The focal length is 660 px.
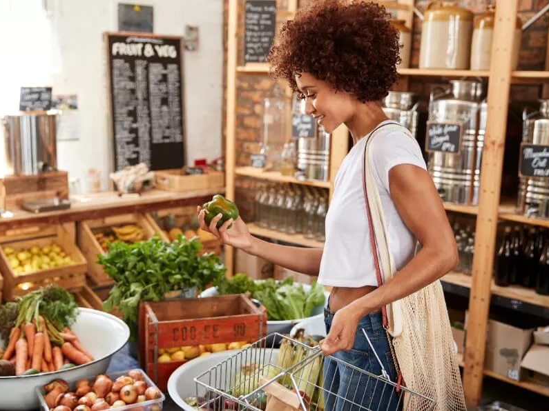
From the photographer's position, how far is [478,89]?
3.51 meters

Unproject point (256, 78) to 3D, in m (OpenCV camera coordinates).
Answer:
(-0.14, -0.99, 5.11)

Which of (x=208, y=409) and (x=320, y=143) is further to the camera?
(x=320, y=143)

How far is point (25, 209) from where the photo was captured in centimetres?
402

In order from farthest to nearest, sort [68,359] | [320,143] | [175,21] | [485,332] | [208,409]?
[175,21]
[320,143]
[485,332]
[68,359]
[208,409]

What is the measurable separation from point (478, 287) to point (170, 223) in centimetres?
229

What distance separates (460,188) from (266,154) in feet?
5.03

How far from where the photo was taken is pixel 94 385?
1895 millimetres

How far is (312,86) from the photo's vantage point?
157 cm

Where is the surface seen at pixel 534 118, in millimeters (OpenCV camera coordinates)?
(1282, -428, 3307)

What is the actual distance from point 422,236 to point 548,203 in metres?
2.15

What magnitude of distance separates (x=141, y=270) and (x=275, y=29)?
8.72 feet

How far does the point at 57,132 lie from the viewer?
4543mm

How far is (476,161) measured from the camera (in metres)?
3.49

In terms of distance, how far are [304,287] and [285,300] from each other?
25cm

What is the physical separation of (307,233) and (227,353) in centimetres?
222

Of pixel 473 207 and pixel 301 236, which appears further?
pixel 301 236

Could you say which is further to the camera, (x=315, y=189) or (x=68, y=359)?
(x=315, y=189)

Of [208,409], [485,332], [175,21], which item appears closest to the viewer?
[208,409]

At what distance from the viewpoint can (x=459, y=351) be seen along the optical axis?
3706 millimetres

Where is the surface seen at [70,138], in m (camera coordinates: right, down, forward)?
(-1.45, -0.48, 4.61)

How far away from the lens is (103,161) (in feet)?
15.8

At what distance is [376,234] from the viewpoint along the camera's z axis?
1.49 metres
